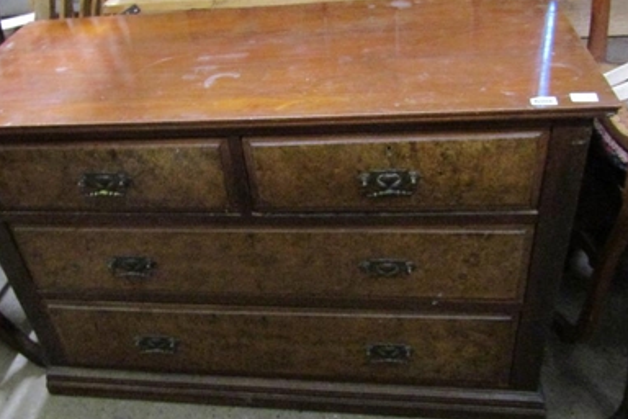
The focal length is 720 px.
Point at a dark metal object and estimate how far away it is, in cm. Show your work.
Position in the image: (390, 182)
Edges: (360, 184), (419, 180)
Size in pixels = sqrt((419 - 360)**2 + (184 - 180)**2) = 59 px
Actual size ~ 9.9 cm
Distance from the camera = focal length * actual size / size in pixels = 720 * 9.9 / 59 = 120.8 cm
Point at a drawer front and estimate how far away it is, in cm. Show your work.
Position in the image: (278, 261)
Edges: (23, 256), (524, 265)
Size in pixels = sqrt((524 - 23)**2 + (265 - 256)**2) = 501 px
Actual size ~ 95.5 cm
Distance from the camera = focal length * actual size / size in pixels = 720 * 95.5 / 501 = 137.2 cm
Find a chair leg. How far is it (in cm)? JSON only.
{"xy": [605, 272], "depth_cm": 139.0}
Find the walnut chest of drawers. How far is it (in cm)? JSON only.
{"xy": [287, 200], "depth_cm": 127.8}
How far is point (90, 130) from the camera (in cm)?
123.1
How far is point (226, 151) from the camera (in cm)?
123.1
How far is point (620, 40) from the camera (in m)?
1.623
